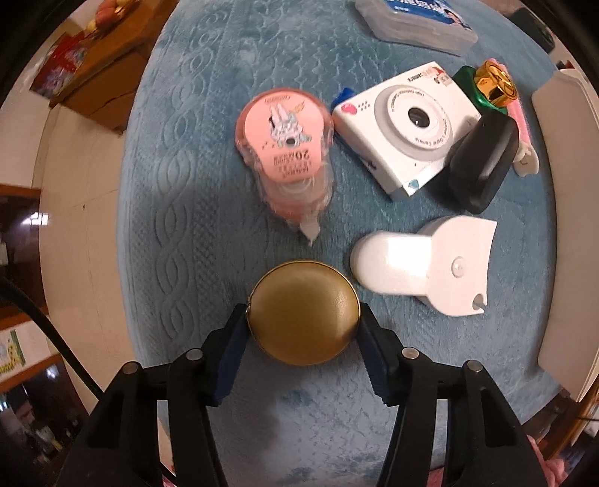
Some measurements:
(1) Tell me the distance from the viewpoint to point (157,119).
Solution: 11.1 cm
(2) Between point (279,186) and point (262,218), what's the distance?
Solution: 2.2 cm
(3) Work out how far point (279,186) is from the camera's viewpoint.
Solution: 9.9 cm
(4) Distance from camera to point (137,268) minus distance to point (316,131): what is it?
Solution: 2.1 cm
(5) Please tell me the depth of point (186,211) as seen from the camera.
Solution: 11.5 cm
